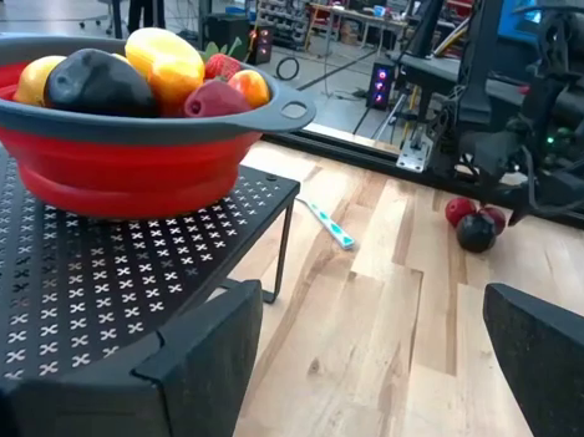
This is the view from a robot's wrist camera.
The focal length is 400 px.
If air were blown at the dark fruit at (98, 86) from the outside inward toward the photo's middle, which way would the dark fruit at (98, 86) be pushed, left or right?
right
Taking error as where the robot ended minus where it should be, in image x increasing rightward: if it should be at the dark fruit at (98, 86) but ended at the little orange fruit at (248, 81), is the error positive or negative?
positive
